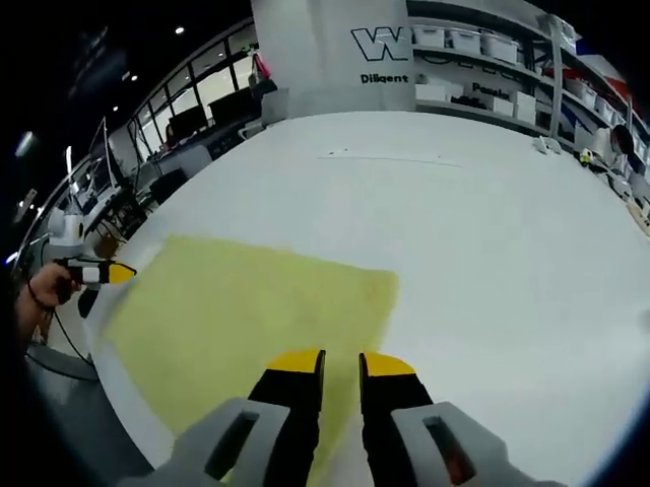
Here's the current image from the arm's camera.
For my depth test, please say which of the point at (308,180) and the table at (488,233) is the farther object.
The point at (308,180).
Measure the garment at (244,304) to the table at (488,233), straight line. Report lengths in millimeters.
278 mm.
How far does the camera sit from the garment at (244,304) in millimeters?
189 mm.
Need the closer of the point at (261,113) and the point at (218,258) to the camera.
The point at (218,258).
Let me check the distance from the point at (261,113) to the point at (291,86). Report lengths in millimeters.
468 mm.
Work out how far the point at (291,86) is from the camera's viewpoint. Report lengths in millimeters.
1851 mm.
